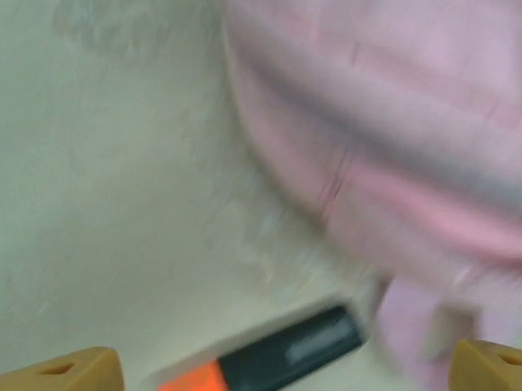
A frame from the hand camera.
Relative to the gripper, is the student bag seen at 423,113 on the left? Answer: no
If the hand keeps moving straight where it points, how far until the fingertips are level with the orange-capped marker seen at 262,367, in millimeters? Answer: 78 millimeters in the pointing direction.
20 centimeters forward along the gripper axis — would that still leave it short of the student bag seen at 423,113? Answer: no
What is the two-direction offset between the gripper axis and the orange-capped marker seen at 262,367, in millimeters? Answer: Shift 9 millimeters left and 86 millimeters down.
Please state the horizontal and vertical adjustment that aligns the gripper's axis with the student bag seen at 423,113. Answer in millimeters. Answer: Move 47 millimeters right and 38 millimeters up.
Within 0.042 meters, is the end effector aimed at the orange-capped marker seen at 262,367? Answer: no
